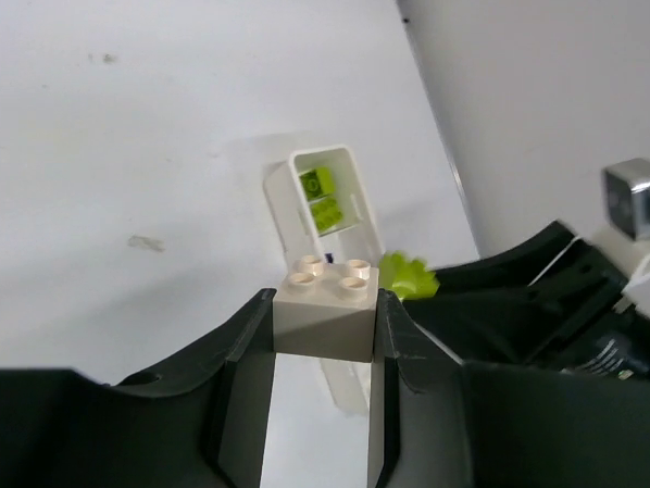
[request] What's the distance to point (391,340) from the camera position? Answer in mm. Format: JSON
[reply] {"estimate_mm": 95}
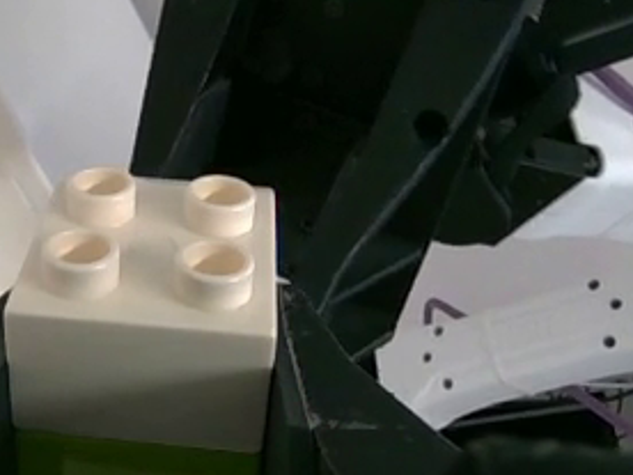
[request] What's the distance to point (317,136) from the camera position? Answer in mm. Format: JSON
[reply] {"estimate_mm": 231}
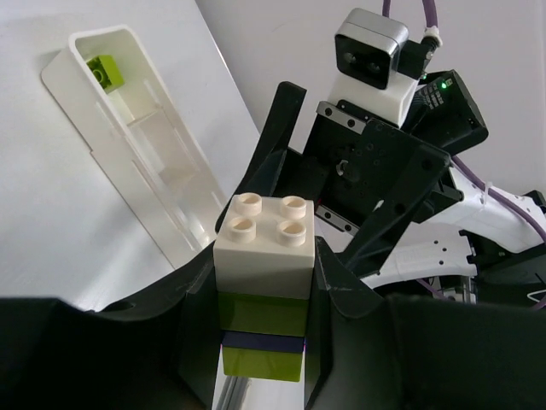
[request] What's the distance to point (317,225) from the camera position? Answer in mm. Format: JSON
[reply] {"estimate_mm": 941}
